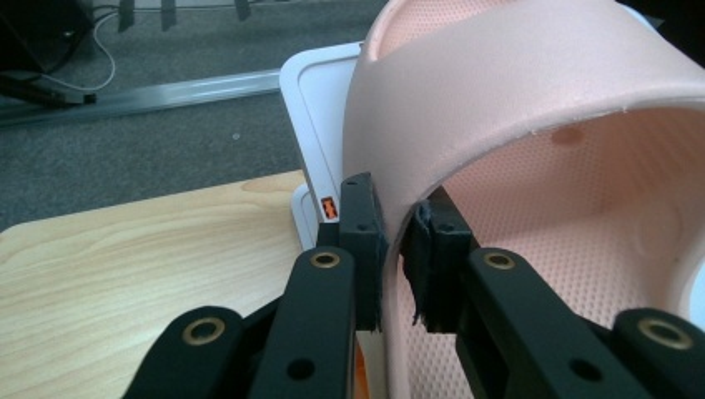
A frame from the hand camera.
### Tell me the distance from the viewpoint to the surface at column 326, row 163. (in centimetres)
Approx. 16cm.

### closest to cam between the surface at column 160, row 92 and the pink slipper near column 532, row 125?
The pink slipper near column 532, row 125.

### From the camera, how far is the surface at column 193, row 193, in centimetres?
Approx. 33cm.

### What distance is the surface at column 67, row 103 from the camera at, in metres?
Approx. 1.05m.

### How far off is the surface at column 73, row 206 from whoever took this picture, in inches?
Approx. 37in.

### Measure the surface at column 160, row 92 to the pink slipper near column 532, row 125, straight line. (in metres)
Approx. 1.26m.

